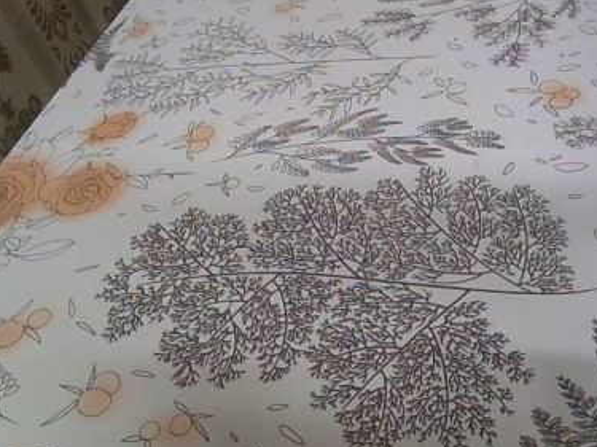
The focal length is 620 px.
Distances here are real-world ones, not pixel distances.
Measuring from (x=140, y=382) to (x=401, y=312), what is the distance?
8.2 centimetres

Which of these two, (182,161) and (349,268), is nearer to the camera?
(349,268)

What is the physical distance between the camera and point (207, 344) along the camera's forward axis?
7.66 inches

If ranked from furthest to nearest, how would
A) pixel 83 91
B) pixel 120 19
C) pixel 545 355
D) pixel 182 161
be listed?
pixel 120 19 > pixel 83 91 > pixel 182 161 > pixel 545 355

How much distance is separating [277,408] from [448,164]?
107 mm

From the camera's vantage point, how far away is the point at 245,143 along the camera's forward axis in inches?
10.10

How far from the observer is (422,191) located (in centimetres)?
21.6

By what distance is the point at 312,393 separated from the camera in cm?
17.4

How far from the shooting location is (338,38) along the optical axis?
0.965 feet

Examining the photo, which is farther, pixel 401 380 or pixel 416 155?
pixel 416 155

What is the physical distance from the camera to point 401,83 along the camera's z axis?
261mm

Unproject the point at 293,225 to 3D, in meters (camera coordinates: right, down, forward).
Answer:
(-0.001, 0.001, 0.220)

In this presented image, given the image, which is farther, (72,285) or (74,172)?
(74,172)

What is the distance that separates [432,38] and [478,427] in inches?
7.20

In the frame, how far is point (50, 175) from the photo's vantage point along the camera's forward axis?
272mm

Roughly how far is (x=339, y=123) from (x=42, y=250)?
0.124m

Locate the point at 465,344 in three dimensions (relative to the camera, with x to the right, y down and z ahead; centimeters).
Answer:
(4.8, 3.5, 17.3)

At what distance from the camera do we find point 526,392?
159mm

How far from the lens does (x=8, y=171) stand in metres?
0.281

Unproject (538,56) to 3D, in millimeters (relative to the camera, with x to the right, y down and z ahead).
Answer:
(100, -69, 252)

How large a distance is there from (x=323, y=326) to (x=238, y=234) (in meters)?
0.053

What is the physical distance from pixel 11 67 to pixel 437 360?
1.044ft

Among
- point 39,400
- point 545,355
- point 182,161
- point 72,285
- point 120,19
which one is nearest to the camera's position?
point 545,355
